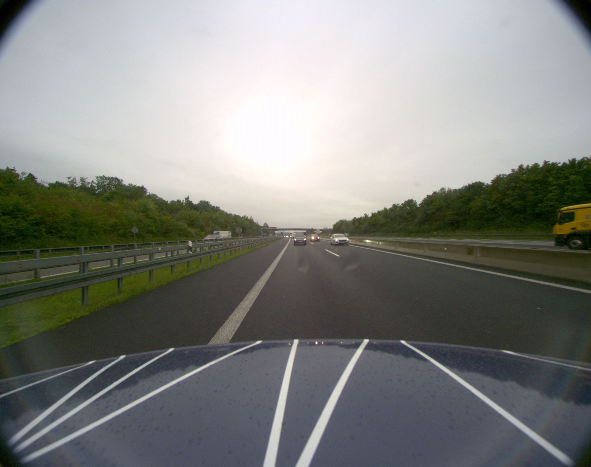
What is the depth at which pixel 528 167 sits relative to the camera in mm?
38061

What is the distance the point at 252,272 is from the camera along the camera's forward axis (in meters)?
9.41

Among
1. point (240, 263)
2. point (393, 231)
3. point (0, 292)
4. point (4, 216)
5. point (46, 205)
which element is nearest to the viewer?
point (0, 292)

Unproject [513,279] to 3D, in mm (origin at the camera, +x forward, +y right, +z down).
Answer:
(6827, 7136, 1432)

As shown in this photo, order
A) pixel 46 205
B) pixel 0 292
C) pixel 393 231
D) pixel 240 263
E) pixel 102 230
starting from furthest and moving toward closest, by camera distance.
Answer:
pixel 393 231
pixel 102 230
pixel 46 205
pixel 240 263
pixel 0 292

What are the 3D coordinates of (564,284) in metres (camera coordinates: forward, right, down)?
(5.81, 7.50, 1.37)

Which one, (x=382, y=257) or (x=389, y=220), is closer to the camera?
(x=382, y=257)

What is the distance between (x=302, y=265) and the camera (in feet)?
35.2

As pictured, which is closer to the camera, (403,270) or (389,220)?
(403,270)

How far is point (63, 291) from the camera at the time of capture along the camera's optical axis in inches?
171

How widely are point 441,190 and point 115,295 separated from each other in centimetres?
7072

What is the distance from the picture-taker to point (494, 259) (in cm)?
812

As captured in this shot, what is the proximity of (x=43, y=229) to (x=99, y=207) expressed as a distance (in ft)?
40.1

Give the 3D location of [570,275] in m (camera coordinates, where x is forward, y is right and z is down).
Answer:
(5.86, 7.73, 1.12)

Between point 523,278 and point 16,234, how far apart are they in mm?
31580

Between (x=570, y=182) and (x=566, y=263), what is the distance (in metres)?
41.9

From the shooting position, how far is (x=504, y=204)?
1621 inches

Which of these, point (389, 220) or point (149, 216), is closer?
point (149, 216)

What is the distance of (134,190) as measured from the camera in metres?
79.1

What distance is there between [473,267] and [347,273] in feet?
17.7

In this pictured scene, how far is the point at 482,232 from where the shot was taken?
137 ft

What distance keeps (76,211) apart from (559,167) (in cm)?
6559

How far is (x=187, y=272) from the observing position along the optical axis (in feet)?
31.8
